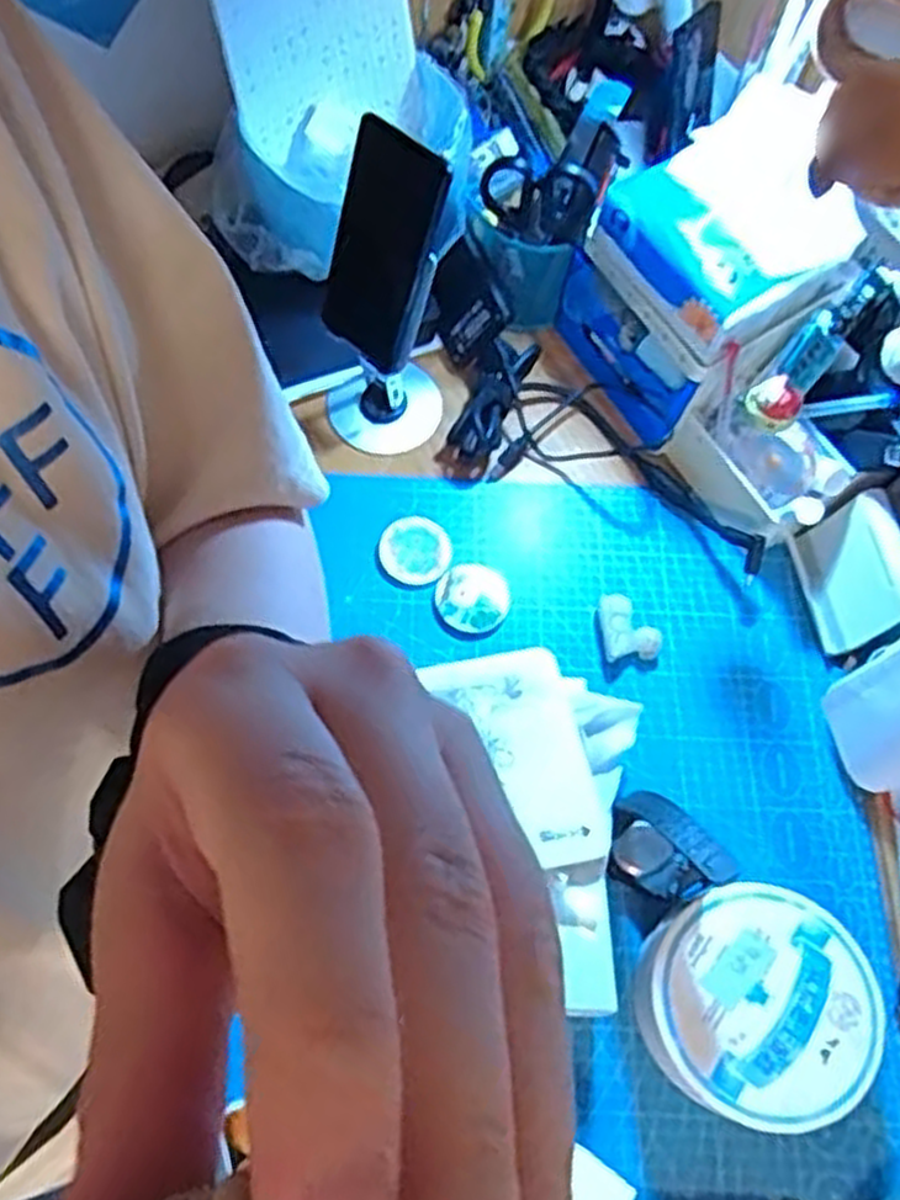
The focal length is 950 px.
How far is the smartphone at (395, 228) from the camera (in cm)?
64.4
